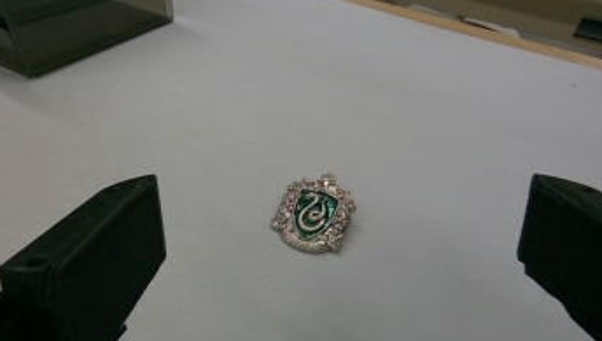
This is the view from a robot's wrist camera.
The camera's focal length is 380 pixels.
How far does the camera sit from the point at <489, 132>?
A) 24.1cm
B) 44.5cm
A
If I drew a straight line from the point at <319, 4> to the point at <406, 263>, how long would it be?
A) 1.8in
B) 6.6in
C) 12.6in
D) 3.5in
C
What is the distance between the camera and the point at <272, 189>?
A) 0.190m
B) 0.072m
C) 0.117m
A
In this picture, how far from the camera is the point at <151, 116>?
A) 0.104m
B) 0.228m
B
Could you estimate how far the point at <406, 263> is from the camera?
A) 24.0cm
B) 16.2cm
B
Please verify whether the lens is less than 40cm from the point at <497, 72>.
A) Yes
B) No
A
